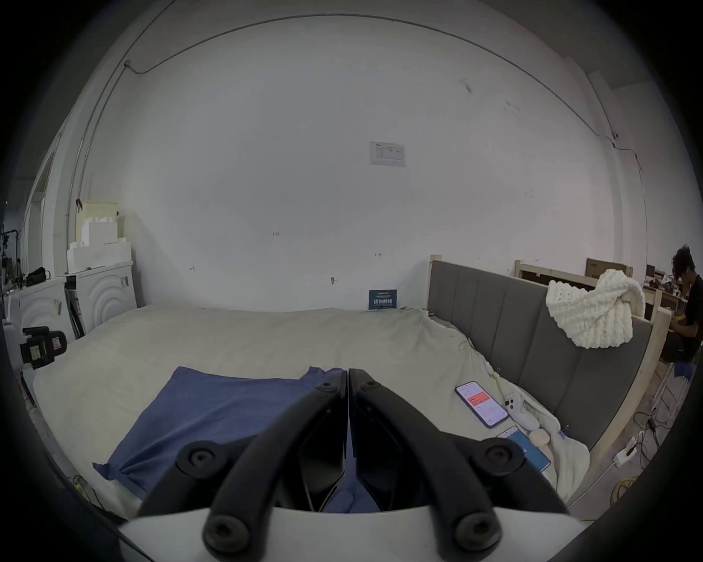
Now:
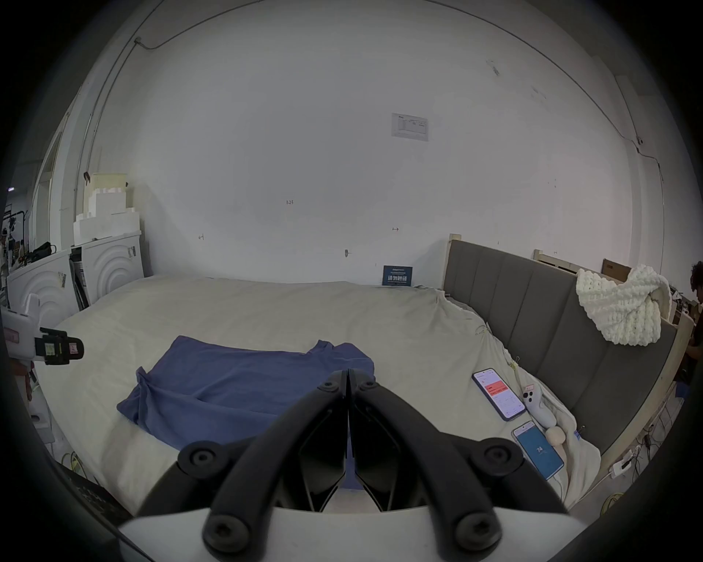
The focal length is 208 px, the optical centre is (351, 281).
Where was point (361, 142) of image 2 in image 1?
[342, 172]
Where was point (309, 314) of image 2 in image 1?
[300, 341]
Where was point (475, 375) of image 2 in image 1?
[457, 389]
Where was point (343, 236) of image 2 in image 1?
[329, 264]
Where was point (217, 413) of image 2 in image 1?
[221, 436]
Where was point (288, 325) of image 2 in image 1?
[281, 353]
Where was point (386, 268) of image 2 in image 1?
[371, 292]
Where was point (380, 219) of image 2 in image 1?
[362, 246]
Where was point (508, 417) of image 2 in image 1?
[491, 425]
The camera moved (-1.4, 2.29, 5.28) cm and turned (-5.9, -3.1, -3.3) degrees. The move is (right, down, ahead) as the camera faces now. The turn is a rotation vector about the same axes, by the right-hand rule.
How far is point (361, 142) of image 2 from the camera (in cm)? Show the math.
Match in image 1: (342, 172)
Lens distortion: too large to triangulate
Depth by eye: about 100.8 cm
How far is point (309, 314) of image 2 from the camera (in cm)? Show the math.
Match in image 1: (300, 341)
Lens distortion: small
With the camera's turn undone = (300, 341) rotated by (5.9, 3.1, 3.3) degrees = (310, 315)
Disparity in x = 310 - 309 = 1 px, too small to triangulate
Depth by eye: about 78.1 cm
